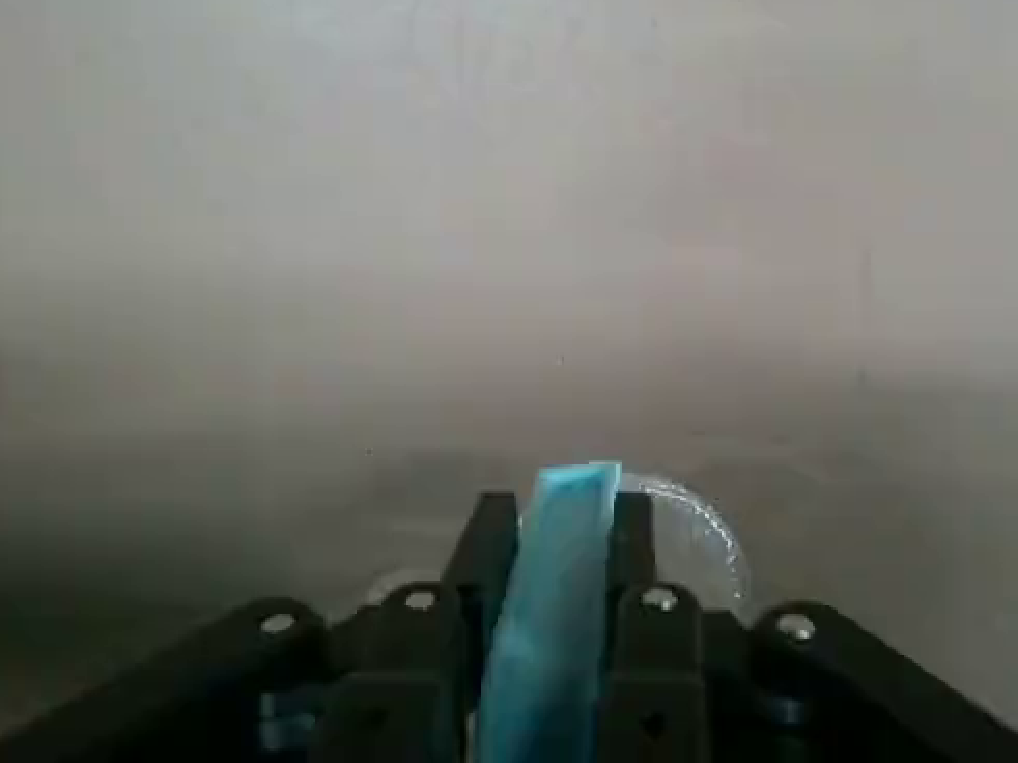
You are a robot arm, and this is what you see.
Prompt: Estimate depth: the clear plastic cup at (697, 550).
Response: About 261 mm.

